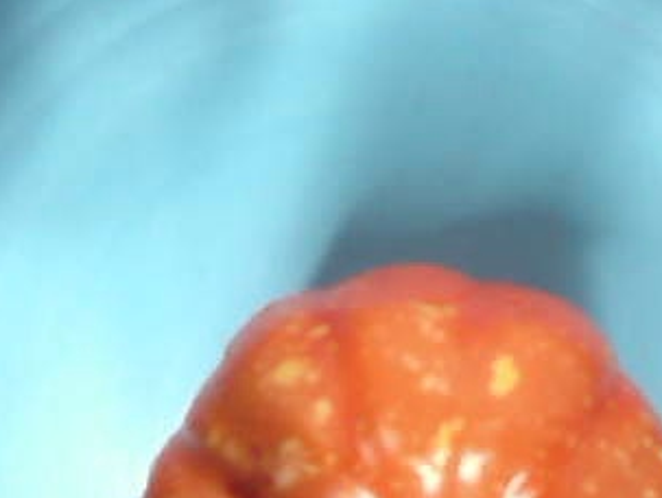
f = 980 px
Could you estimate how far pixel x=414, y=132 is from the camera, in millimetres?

about 166 millimetres

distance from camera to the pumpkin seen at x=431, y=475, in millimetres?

about 110 millimetres

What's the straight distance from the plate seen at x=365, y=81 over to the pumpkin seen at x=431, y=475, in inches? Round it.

about 3 inches

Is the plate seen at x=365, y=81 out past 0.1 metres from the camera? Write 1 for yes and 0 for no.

1

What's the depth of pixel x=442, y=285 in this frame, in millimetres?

about 130 millimetres

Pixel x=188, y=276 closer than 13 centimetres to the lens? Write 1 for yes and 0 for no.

0

